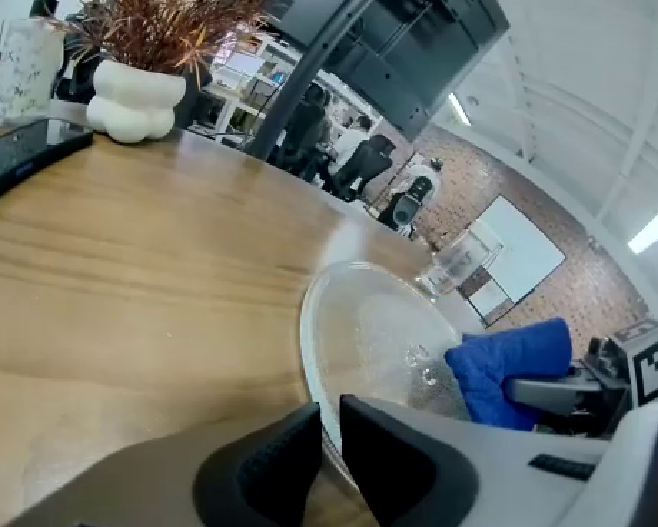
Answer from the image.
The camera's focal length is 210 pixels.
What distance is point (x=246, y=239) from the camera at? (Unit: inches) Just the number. 7.0
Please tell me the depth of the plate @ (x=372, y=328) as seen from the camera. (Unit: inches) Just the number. 7.1
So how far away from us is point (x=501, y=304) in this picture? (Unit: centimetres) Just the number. 267.6
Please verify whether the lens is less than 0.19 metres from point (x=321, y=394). Yes
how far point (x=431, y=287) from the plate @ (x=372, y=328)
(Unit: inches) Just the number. 10.5
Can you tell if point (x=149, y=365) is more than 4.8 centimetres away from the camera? Yes
